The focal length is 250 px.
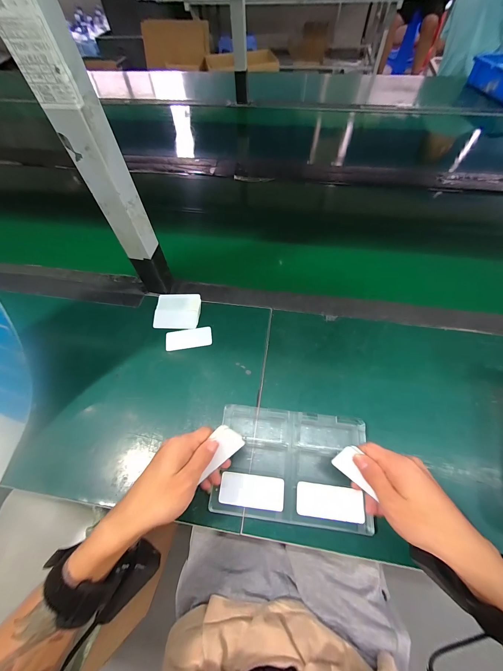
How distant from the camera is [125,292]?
0.518 m

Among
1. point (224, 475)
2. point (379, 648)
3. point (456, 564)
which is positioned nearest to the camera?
point (456, 564)

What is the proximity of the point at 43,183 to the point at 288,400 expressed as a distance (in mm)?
1065

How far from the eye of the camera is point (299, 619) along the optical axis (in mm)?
395

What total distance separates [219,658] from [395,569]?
1.121 feet

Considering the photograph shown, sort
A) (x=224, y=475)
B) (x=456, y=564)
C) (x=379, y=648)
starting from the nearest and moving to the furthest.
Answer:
(x=456, y=564), (x=224, y=475), (x=379, y=648)

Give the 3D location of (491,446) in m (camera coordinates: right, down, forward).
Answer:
(0.341, 0.158, 0.355)

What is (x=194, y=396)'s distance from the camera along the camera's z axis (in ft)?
1.329

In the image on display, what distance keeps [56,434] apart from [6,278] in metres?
0.333

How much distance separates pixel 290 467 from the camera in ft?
1.107

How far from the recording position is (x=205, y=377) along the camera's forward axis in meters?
0.421

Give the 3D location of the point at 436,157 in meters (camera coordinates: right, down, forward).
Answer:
(1.399, -1.346, 1.885)

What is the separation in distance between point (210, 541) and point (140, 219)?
58.6 cm

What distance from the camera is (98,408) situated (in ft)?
1.303

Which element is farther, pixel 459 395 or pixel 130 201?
pixel 459 395

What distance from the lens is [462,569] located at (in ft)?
0.711

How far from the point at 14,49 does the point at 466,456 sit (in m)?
0.672

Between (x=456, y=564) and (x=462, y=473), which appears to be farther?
(x=462, y=473)

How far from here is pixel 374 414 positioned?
379 mm

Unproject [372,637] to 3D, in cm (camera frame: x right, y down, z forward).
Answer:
(18.7, 46.7, 38.5)

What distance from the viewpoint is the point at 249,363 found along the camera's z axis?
42.9 cm

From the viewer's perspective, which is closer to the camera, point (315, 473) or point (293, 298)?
point (315, 473)

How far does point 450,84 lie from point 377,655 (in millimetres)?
2274
